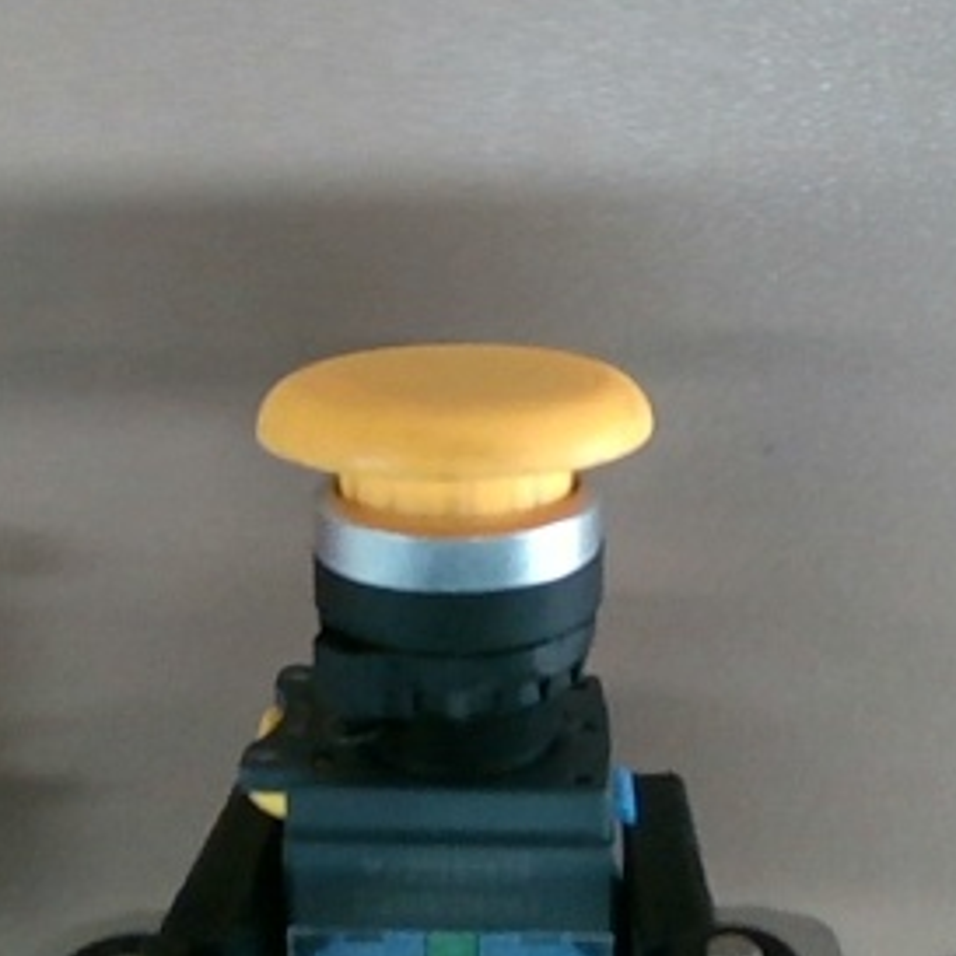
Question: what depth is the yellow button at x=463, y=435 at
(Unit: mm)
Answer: Approximately 133 mm

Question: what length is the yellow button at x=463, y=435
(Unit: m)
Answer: Approximately 0.040 m

